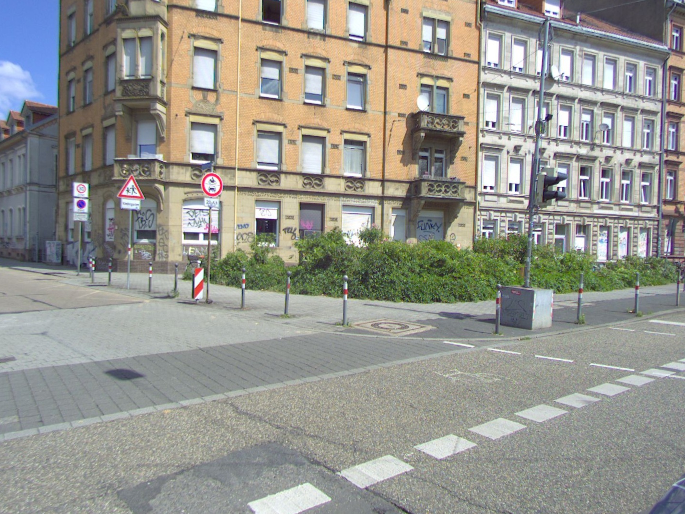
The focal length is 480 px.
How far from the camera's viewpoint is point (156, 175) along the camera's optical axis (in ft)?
66.4

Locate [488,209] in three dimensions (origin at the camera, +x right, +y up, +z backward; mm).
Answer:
(8486, 2679, -28548)

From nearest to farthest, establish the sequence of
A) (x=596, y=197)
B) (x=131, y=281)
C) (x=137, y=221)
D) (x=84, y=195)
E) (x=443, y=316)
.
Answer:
1. (x=443, y=316)
2. (x=131, y=281)
3. (x=84, y=195)
4. (x=137, y=221)
5. (x=596, y=197)

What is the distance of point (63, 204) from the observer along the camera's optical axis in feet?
85.2

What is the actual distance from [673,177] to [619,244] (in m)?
6.98

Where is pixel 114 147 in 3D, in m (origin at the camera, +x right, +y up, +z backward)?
(-10.66, 4.95, -21.50)

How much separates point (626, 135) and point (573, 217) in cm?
689

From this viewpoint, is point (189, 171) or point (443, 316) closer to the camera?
point (443, 316)

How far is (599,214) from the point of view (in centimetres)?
3149

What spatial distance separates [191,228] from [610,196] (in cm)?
2684

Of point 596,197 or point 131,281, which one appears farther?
point 596,197

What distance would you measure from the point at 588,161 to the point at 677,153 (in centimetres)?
831

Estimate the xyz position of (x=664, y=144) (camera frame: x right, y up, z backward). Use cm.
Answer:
(2164, 733, -3379)

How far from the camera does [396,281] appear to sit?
13.2 m

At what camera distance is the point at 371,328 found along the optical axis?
352 inches

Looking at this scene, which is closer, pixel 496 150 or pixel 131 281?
pixel 131 281

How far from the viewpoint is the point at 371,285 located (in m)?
13.1

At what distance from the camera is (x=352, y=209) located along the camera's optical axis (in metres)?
24.9

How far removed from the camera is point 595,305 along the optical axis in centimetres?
1368

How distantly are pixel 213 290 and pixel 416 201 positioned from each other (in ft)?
45.3

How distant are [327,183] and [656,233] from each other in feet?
78.5

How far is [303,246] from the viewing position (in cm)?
1636

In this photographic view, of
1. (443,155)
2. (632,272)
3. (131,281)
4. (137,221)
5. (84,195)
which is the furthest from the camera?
(443,155)
